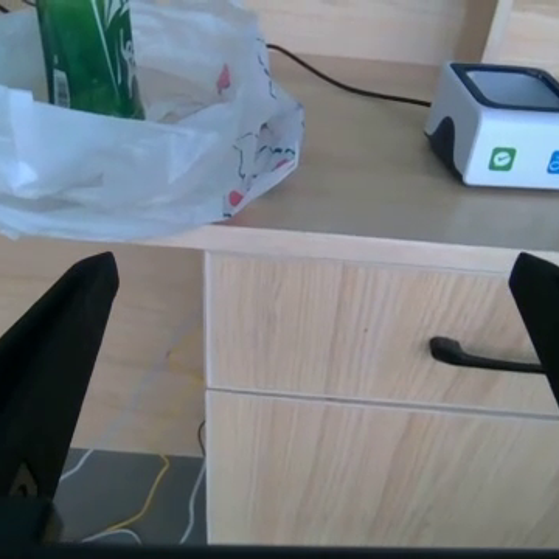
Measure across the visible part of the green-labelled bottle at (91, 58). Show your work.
Real span ≈ 6.1 cm
Edges: (46, 65), (134, 53)
Span in pixels = √((134 − 46)² + (65 − 53)²) = 89 px
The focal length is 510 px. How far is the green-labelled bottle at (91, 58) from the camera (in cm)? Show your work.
Depth = focal length × real span ÷ span in pixels = 510 × 6.1 ÷ 89 = 35.0 cm
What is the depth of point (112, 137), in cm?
19.4
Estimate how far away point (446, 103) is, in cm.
41.0
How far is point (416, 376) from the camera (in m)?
0.39
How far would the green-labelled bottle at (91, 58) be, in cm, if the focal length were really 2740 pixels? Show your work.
Depth = focal length × real span ÷ span in pixels = 2740 × 6.1 ÷ 89 = 187.8 cm
